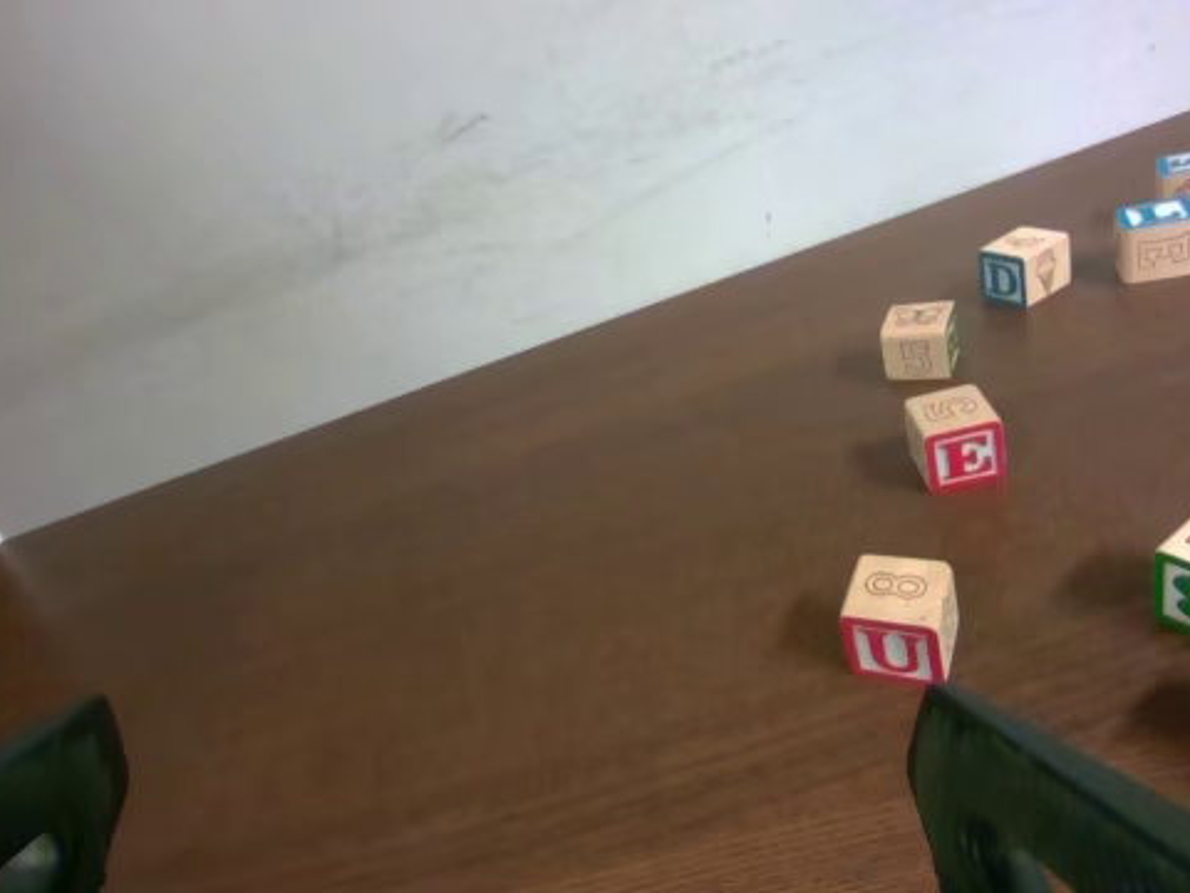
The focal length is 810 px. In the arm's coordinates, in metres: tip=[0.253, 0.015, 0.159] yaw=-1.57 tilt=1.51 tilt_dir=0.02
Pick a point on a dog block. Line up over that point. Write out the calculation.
Dog block: at (1025, 261)
Going straight down, the gripper lands: below the image
Error right in the image: about 0.227 m
Error up in the image: about 0.343 m
Image right, in the arm's axes = (cos(yaw), sin(yaw)) = (cos(-1.57), sin(-1.57)) = (0.001, -1.000)
Image up, in the arm's axes = (-sin(yaw), cos(yaw)) = (1.000, 0.001)
Move = error right * image right + error up * image up = 0.227 * (0.001, -1.000) + 0.343 * (1.000, 0.001) = (0.343, -0.227) m
New position = tip + move = (0.253, 0.015) + (0.343, -0.227) = (0.596, -0.212) m
Distance to move = sqrt(0.343^2 + (-0.227)^2) = 0.411 m
Lined up already (within 0.02 m)? 0.411 >= 0.02, so no
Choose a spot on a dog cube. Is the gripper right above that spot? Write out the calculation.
Dog cube: at (898, 611)
Going straight down, the gripper lands: below the image
Error right in the image: about 0.079 m
Error up in the image: about 0.134 m
Image right, in the arm's axes = (cos(yaw), sin(yaw)) = (cos(-1.57), sin(-1.57)) = (0.001, -1.000)
Image up, in the arm's axes = (-sin(yaw), cos(yaw)) = (1.000, 0.001)
Move = error right * image right + error up * image up = 0.079 * (0.001, -1.000) + 0.134 * (1.000, 0.001) = (0.134, -0.079) m
New position = tip + move = (0.253, 0.015) + (0.134, -0.079) = (0.387, -0.064) m
Distance to move = sqrt(0.134^2 + (-0.079)^2) = 0.156 m
Lined up (within 0.02 m)? 0.156 >= 0.02, so no
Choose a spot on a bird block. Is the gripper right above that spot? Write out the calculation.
Bird block: at (953, 422)
Going straight down, the gripper lands: below the image
Error right in the image: about 0.137 m
Error up in the image: about 0.224 m
Image right, in the arm's axes = (cos(yaw), sin(yaw)) = (cos(-1.57), sin(-1.57)) = (0.001, -1.000)
Image up, in the arm's axes = (-sin(yaw), cos(yaw)) = (1.000, 0.001)
Move = error right * image right + error up * image up = 0.137 * (0.001, -1.000) + 0.224 * (1.000, 0.001) = (0.224, -0.137) m
New position = tip + move = (0.253, 0.015) + (0.224, -0.137) = (0.477, -0.122) m
Distance to move = sqrt(0.224^2 + (-0.137)^2) = 0.263 m
Lined up (within 0.02 m)? 0.263 >= 0.02, so no
